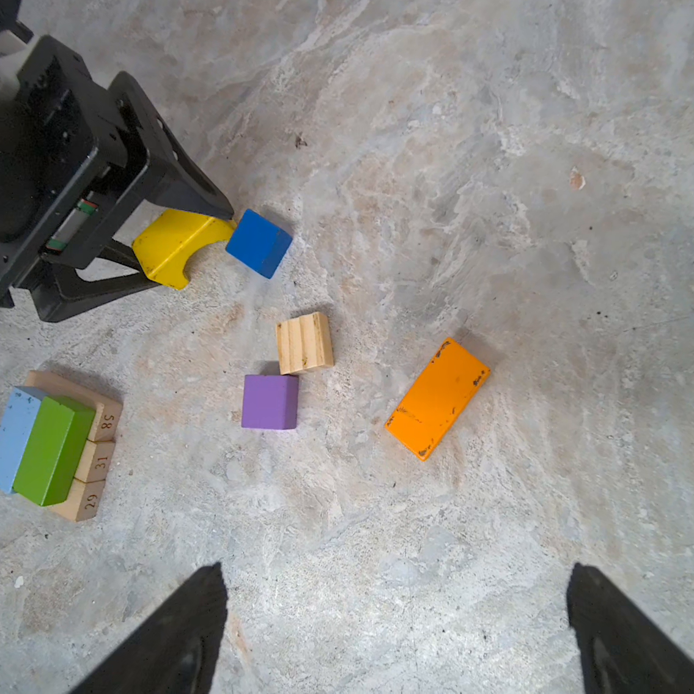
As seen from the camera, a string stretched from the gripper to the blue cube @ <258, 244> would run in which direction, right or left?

left

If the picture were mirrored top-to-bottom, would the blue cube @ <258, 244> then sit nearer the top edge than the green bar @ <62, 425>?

no

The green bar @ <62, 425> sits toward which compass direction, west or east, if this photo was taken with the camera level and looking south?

east

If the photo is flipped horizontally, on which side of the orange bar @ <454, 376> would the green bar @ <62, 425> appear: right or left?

right

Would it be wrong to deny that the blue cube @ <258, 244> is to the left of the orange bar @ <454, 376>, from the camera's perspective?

yes

